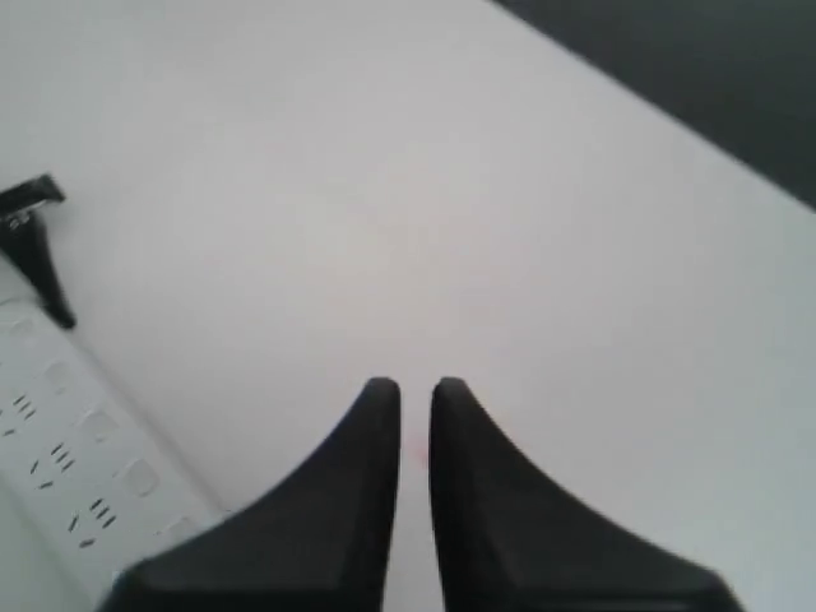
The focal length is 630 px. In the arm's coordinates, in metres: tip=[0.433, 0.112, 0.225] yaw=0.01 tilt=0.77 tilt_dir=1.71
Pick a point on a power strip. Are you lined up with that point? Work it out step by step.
Power strip: pixel (77, 485)
Going straight down, the gripper lands at: (453, 519)
Gap right in the picture ≈ -0.202 m
Gap up in the picture ≈ 0.015 m
Picture right, in the arm's axes = (cos(yaw), sin(yaw)) = (cos(0.01), sin(0.01)) = (1.000, 0.010)
Picture up, in the arm's axes = (-sin(yaw), cos(yaw)) = (-0.010, 1.000)
Move = gap right × picture right + gap up × picture up = -0.202 × (1.000, 0.010) + 0.015 × (-0.010, 1.000) = (-0.202, 0.013) m
New position = tip + move = (0.433, 0.112) + (-0.202, 0.013) = (0.231, 0.125) m
Distance to move = √((-0.202)² + 0.013²) = 0.202 m
Lined up (within 0.02 m)? 0.202 ≥ 0.02, so no
